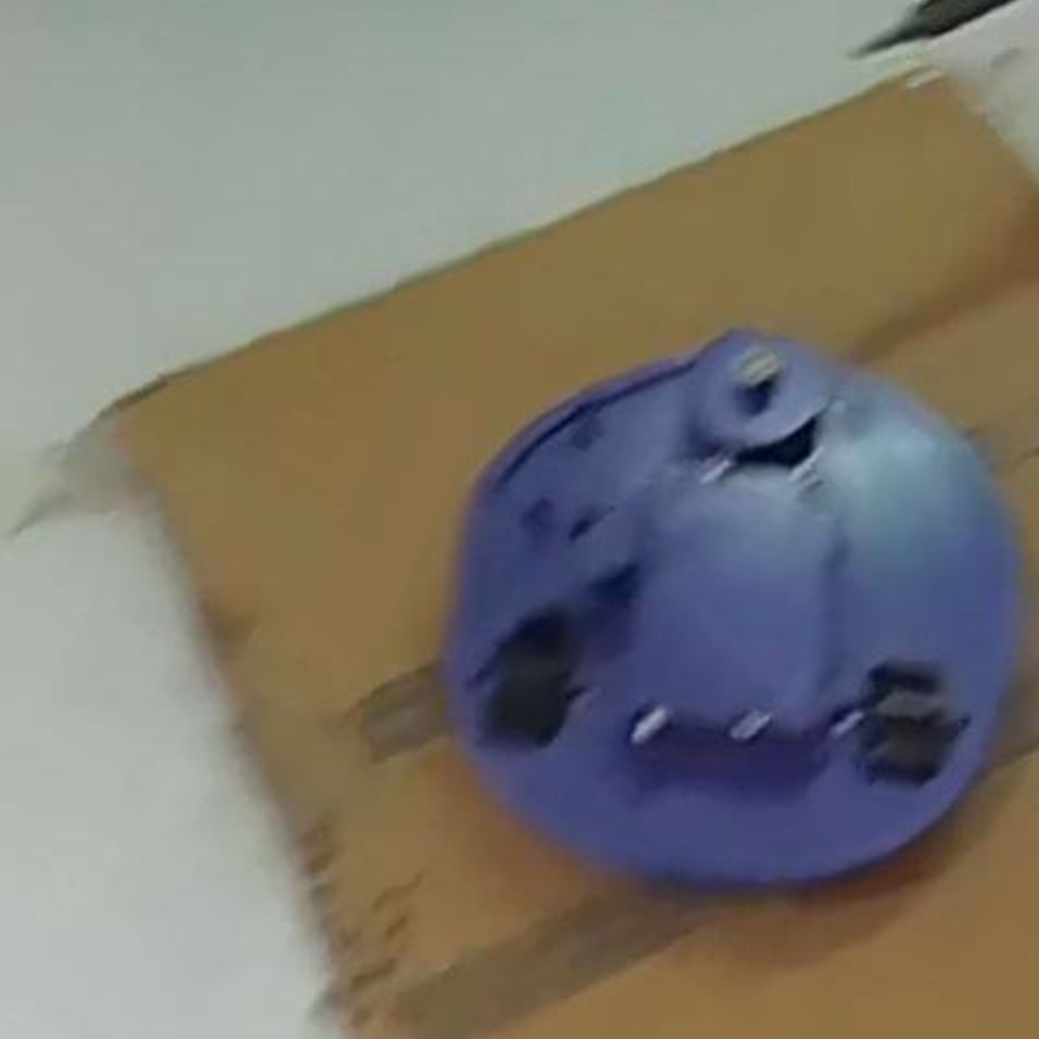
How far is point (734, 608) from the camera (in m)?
0.307
